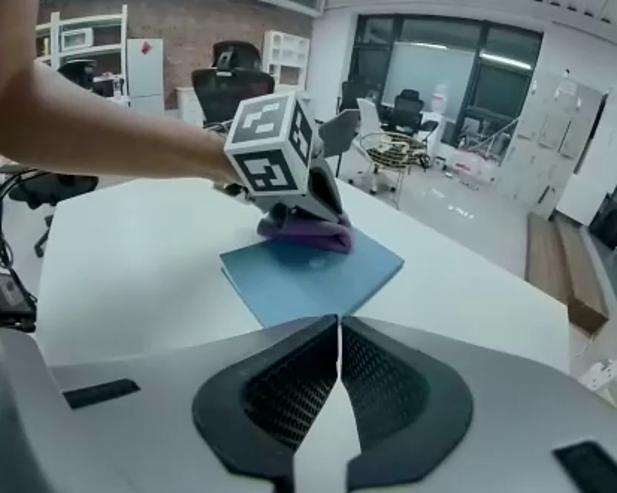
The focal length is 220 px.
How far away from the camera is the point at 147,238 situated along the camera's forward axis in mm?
317

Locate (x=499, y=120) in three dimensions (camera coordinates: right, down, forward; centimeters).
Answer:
(287.8, -182.9, 233.7)

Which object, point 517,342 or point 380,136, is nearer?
point 517,342

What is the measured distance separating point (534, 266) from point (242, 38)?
554.7 cm

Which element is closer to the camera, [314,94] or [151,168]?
[151,168]

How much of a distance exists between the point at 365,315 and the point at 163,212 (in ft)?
1.19

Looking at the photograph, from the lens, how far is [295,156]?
19.1 centimetres

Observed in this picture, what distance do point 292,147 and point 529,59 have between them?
4.15 metres

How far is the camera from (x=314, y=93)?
436.7 centimetres

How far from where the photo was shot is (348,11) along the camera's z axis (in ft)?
9.52

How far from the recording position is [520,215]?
83.79 inches

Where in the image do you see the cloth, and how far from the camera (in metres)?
(305, 229), 0.305 metres

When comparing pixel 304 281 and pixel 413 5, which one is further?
pixel 413 5

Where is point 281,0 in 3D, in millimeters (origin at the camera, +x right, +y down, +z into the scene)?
(-677, -4412, 2702)

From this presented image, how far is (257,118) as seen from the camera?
0.615 ft

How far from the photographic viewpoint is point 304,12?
3140mm

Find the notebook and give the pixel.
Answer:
(317, 274)

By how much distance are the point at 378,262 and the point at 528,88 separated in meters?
3.98

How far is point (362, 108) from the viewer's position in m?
1.65
